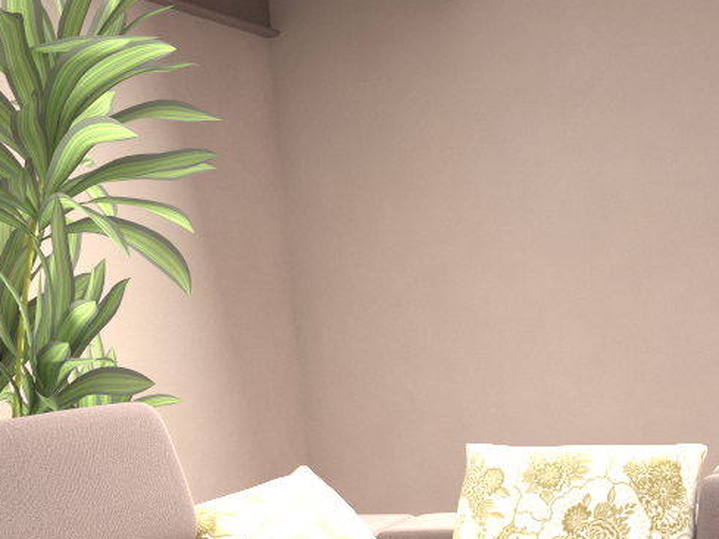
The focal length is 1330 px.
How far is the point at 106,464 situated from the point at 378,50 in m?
2.68

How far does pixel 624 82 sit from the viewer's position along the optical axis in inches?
163

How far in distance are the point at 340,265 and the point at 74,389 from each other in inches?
87.1

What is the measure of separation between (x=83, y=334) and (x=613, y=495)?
104cm

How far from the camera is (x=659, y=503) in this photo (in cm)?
250

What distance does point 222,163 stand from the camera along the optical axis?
4.29 m

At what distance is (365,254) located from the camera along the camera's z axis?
14.8 feet

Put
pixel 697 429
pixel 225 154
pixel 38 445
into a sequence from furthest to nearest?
pixel 225 154 > pixel 697 429 > pixel 38 445

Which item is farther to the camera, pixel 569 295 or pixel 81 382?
pixel 569 295

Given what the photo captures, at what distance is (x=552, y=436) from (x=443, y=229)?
0.75 meters

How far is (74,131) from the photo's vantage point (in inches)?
94.2

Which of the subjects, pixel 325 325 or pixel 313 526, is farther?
pixel 325 325

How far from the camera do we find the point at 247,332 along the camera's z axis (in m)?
4.30

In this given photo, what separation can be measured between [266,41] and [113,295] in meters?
2.45

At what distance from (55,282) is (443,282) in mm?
2136

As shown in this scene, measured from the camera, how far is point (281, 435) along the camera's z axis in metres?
4.42

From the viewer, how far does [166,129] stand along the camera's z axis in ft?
13.2

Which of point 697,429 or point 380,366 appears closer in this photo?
point 697,429

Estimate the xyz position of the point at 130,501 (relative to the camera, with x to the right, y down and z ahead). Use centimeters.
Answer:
(-36, 36, 205)

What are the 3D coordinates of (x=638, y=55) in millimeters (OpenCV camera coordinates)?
(814, -608, 4127)

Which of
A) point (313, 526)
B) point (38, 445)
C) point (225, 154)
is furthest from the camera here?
point (225, 154)

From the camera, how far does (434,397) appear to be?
439 centimetres

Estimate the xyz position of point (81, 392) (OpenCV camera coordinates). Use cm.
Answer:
(-50, 22, 237)
